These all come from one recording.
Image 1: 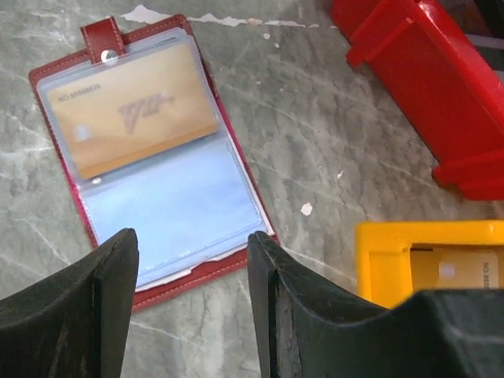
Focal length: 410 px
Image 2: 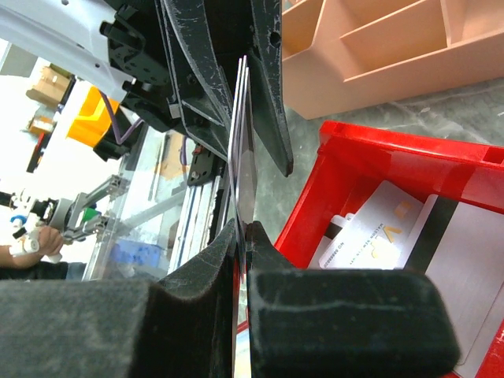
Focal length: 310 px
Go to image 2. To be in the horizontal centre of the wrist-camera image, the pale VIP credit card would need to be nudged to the left.
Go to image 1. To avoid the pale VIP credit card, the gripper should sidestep right.
